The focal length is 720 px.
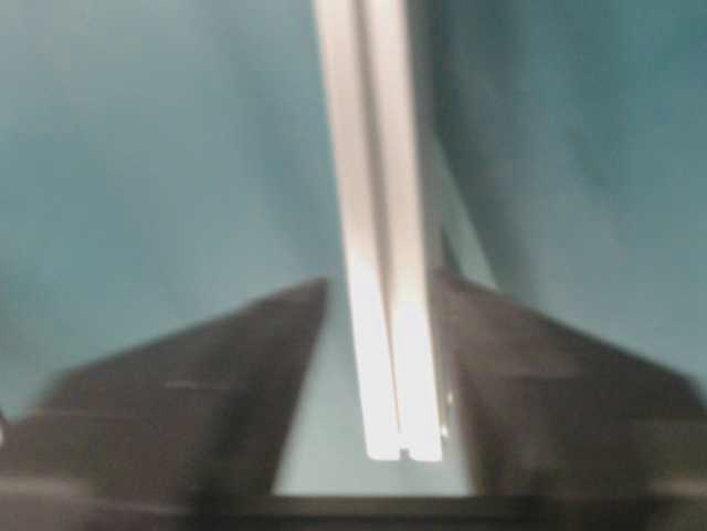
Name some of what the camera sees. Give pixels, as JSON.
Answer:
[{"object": "rail", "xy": [376, 166]}]

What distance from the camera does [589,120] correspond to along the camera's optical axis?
0.295 m

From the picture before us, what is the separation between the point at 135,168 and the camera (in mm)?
336

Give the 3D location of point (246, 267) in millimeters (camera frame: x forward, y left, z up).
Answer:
(341, 49, 3)

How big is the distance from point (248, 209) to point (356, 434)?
12.4 centimetres

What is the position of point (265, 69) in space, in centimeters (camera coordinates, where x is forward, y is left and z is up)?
(31.2, 3.7, 8.8)

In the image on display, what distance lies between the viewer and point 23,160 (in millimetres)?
346

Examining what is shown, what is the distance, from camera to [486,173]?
1.019 feet

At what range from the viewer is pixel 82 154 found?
1.114 feet

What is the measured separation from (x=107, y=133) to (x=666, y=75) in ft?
0.797

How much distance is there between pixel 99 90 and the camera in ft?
1.080

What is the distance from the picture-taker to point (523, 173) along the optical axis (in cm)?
30.7

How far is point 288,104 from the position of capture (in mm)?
315

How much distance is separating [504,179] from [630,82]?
6.2 centimetres

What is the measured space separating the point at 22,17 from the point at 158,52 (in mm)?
65
